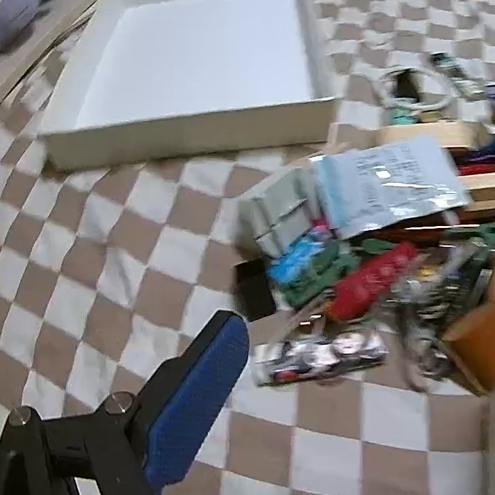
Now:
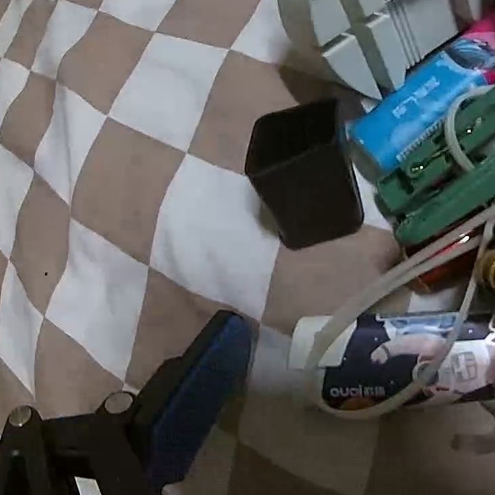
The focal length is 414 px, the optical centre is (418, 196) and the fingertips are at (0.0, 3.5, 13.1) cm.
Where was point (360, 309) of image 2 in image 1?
[279, 339]
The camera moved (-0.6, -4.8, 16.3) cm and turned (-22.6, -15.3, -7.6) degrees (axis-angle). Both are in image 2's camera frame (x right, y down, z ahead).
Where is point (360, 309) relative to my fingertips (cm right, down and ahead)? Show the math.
In image 1: (279, 339)
Lens distortion: too large to triangulate
Depth ≈ 10.0 cm
Right of the camera = (x − centre x) × depth ÷ focal length = (360 − 418) × 10.0 ÷ 414 = -1.4 cm
Down from the camera = (y − centre y) × depth ÷ focal length = (309 − 196) × 10.0 ÷ 414 = 2.7 cm
From the fingertips = (right, down, depth) − fingertips = (-1.4, 2.7, 10.0) − (0.0, 3.5, 13.1) = (-1.4, -0.8, -3.1) cm
Between the fingers? maybe
